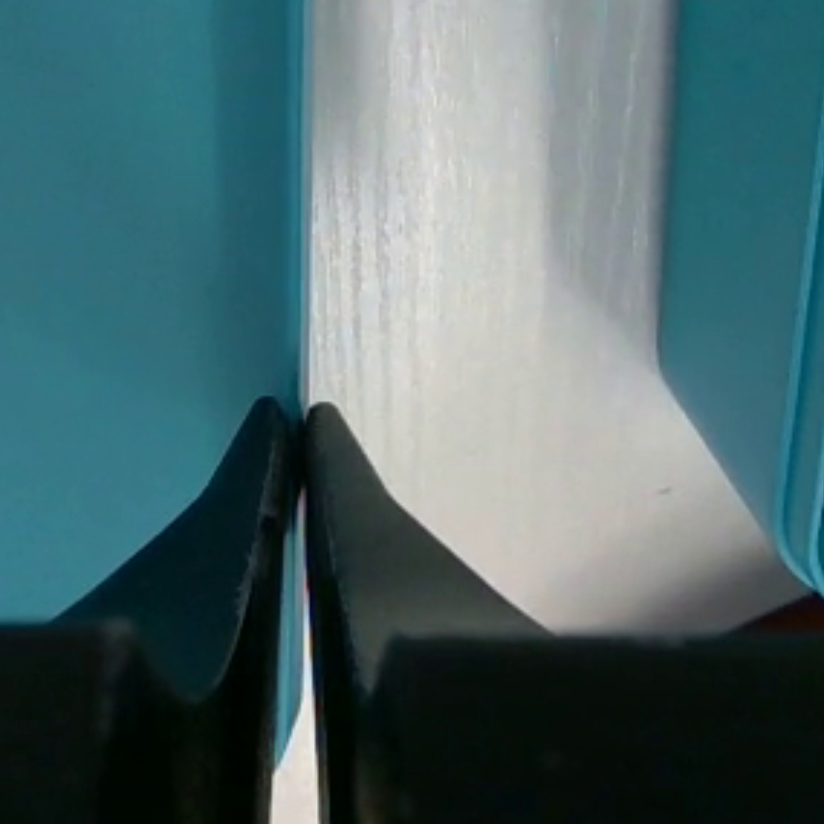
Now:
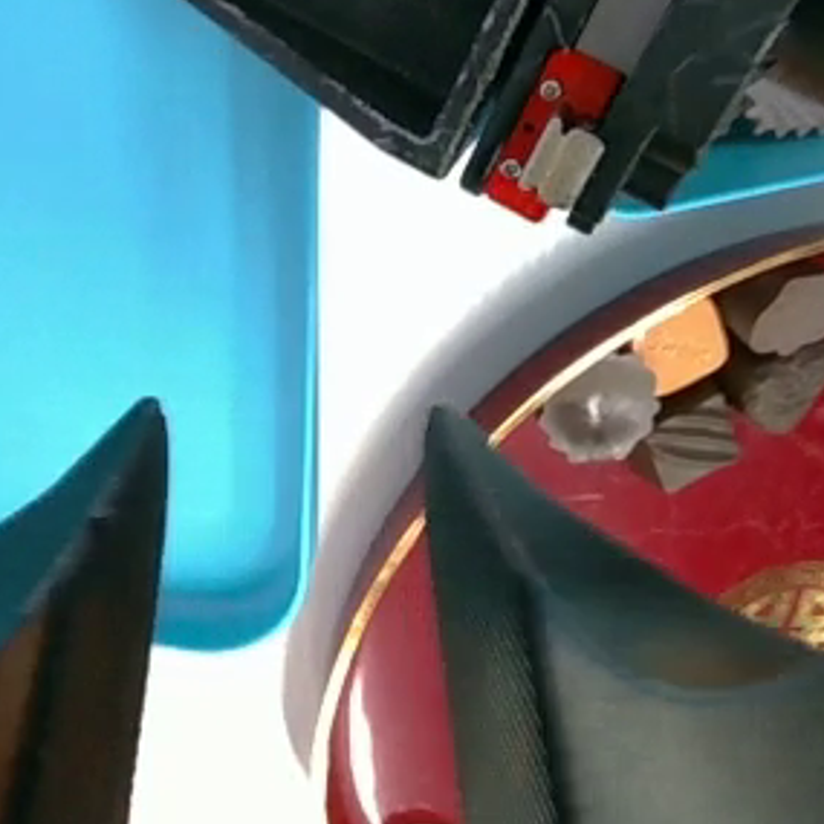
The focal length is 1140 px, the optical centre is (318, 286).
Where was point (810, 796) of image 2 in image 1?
on the gripper
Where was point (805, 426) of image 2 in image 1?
out of view
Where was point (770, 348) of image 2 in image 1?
out of view
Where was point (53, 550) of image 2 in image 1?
on the gripper
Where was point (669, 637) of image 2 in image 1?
on the gripper
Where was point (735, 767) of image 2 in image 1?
on the gripper
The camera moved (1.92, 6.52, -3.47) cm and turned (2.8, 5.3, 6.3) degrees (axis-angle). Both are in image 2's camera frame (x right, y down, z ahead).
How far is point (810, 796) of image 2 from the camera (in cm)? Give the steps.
Match in image 1: it moves with the camera, so can't triangulate
Estimated depth ~ 4.2 cm
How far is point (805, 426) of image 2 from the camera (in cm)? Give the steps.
Match in image 1: out of view, so can't triangulate
Estimated depth ~ 31.5 cm
